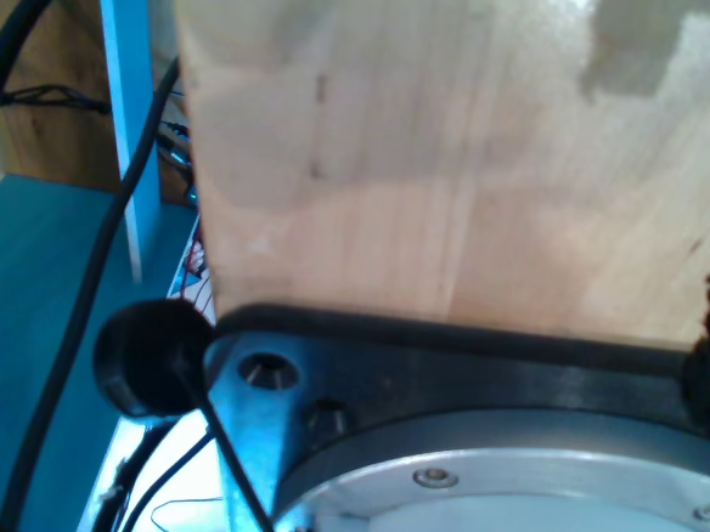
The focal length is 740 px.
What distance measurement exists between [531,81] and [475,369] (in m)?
0.056

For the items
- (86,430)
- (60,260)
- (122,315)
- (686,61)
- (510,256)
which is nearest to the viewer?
(686,61)

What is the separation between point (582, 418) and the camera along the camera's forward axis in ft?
0.436

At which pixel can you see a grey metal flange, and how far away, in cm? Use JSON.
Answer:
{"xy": [508, 484], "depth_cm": 14.0}

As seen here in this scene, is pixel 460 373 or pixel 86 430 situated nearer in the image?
pixel 460 373

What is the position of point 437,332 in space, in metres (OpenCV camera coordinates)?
(0.015, 0.012, 0.136)

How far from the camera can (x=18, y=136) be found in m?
1.395

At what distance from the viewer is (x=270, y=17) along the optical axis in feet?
0.320

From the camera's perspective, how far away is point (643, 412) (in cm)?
13.7

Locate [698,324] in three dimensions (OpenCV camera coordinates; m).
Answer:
(0.059, 0.010, 0.130)

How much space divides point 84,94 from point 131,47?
241 mm

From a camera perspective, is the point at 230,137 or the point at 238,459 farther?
the point at 238,459

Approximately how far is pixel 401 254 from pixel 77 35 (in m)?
1.205

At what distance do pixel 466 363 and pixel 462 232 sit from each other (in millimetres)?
27

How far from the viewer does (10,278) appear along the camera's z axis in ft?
4.415

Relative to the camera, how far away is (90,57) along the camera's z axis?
120.9cm

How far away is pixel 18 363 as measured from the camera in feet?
4.109

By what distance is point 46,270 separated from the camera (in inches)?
53.96
